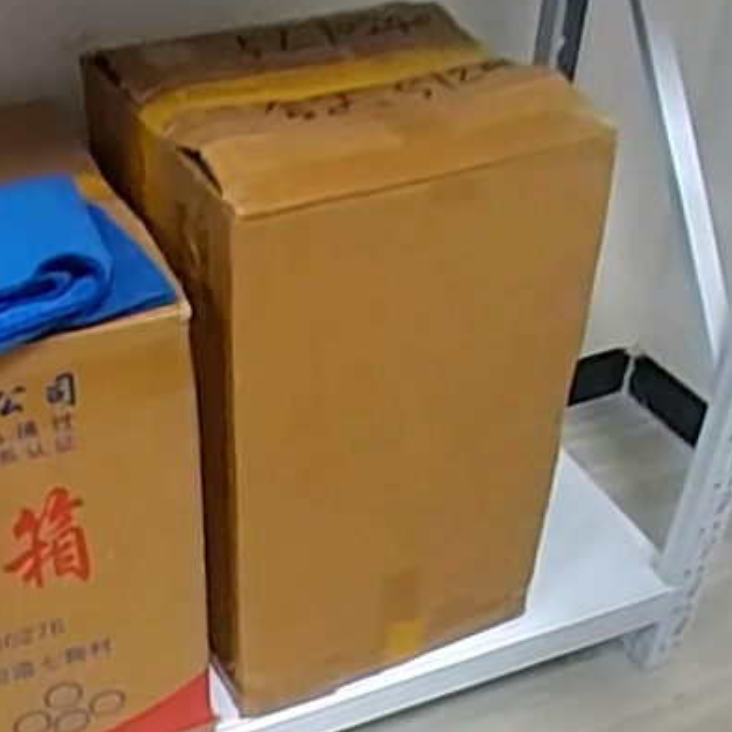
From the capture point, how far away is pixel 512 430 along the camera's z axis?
99.5 centimetres

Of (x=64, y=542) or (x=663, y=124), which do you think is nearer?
(x=64, y=542)

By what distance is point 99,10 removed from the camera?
956 mm

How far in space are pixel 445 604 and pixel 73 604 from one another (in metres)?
0.385

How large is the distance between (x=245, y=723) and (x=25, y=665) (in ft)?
0.845

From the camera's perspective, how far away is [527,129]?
0.863 meters

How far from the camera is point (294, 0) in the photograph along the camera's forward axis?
1.080m

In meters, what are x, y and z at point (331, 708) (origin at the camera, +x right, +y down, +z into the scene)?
(-0.033, 0.334, 1.089)

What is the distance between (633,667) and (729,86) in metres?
0.749

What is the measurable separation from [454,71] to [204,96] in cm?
19.9

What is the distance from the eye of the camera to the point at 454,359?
920mm

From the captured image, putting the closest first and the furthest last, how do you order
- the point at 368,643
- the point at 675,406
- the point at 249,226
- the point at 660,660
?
1. the point at 249,226
2. the point at 368,643
3. the point at 660,660
4. the point at 675,406

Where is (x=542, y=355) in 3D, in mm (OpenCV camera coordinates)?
(144, -8, 950)

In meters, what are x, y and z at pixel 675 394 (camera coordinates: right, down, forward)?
(0.473, 0.046, 1.785)

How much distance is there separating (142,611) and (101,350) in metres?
0.261

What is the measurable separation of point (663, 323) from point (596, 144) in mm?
861

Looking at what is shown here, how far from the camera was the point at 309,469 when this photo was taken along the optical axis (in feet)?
3.016

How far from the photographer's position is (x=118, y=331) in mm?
741

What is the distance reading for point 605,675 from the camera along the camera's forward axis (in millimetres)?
1308

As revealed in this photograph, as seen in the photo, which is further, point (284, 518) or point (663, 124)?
point (663, 124)

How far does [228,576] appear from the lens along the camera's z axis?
954 mm

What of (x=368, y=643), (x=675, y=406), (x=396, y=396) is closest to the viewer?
(x=396, y=396)
